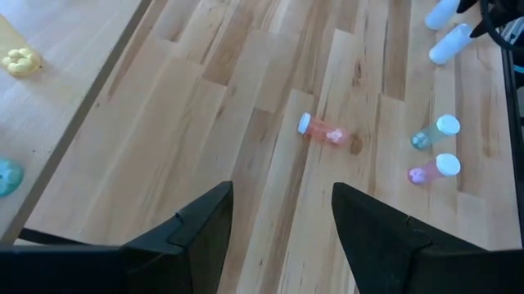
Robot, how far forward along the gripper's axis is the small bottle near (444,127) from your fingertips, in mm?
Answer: Close to 225 mm.
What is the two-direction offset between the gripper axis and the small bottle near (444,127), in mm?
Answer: You'd move 217 mm right and 32 mm down.
